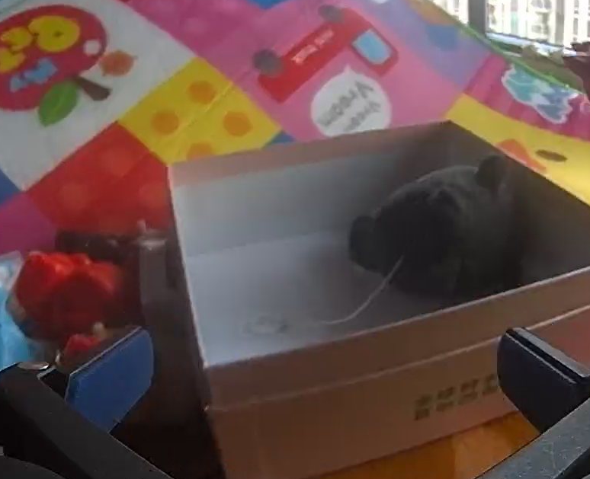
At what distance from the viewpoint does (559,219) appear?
0.902 ft

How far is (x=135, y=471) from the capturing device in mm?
71

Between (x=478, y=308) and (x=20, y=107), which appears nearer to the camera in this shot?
(x=478, y=308)

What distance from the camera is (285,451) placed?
0.201 m

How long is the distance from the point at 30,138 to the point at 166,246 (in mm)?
208

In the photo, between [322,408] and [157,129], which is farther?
[157,129]

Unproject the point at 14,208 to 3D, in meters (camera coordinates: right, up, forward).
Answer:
(-0.199, 0.019, 0.369)

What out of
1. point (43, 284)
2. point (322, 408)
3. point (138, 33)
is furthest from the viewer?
point (138, 33)

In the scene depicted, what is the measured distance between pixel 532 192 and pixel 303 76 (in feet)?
0.893

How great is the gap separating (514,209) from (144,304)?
198 millimetres

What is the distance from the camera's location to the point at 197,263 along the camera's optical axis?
0.365 m

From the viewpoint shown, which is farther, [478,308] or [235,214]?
[235,214]

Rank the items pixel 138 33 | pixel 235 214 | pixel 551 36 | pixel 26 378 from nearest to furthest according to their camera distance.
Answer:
1. pixel 26 378
2. pixel 235 214
3. pixel 138 33
4. pixel 551 36

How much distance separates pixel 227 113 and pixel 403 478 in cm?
33.6

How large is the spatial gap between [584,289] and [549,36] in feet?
8.899

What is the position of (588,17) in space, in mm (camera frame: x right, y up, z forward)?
(1361, 1012, 2247)

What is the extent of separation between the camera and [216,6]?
1.687 ft

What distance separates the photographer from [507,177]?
30.3 cm

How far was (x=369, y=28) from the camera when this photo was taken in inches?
22.01

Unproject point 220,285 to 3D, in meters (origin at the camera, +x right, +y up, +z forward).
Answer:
(-0.045, -0.028, 0.344)

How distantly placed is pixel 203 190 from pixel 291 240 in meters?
0.070

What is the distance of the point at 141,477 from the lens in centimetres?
7.0

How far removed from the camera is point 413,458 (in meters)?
0.223
